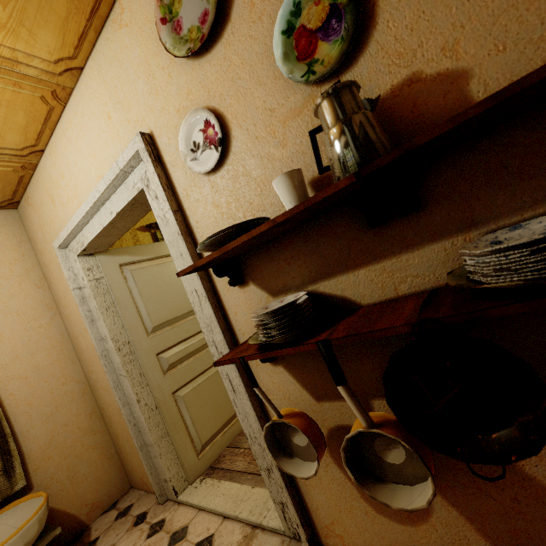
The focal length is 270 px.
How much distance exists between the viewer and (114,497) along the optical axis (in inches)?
99.7

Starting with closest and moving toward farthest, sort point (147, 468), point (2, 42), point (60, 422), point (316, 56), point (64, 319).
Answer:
point (316, 56)
point (2, 42)
point (147, 468)
point (60, 422)
point (64, 319)

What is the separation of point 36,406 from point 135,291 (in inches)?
49.8

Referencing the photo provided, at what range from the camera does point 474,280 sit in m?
0.70

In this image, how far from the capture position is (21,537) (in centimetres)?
163

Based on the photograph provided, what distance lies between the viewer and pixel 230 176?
3.95ft

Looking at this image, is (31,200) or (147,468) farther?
(31,200)

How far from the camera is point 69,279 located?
2.22 metres

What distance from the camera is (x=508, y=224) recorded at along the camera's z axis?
2.44 ft

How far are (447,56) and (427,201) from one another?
378 millimetres

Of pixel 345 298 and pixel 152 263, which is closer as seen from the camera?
pixel 345 298

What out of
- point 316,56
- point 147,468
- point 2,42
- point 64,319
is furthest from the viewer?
point 64,319

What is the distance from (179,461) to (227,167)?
2.36m

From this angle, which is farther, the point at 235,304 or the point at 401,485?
the point at 235,304

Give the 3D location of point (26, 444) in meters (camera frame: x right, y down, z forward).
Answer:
(-2.00, 1.39, 2.21)

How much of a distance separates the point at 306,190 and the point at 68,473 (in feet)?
10.1

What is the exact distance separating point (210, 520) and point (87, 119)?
9.01 feet

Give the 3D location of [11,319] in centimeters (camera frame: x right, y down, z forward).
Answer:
(-228, 41, 238)

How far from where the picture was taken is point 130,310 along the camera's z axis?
2.32 metres

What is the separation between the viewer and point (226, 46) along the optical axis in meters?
1.08

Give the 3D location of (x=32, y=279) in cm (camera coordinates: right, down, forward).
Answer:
(-227, 6, 258)

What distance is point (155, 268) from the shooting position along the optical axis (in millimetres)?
2633

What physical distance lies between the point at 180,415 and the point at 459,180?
256cm
